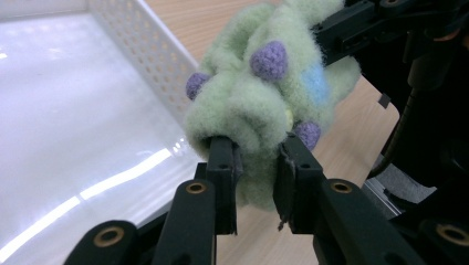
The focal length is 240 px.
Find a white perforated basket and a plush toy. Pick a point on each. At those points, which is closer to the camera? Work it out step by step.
White perforated basket: at (98, 157), depth ≈ 22.1 cm
Plush toy: at (264, 91), depth ≈ 8.8 cm
Depths: 8.8 < 22.1
Closer to the camera: plush toy
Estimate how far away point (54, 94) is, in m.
0.235
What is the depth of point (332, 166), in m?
0.335
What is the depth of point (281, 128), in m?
0.087
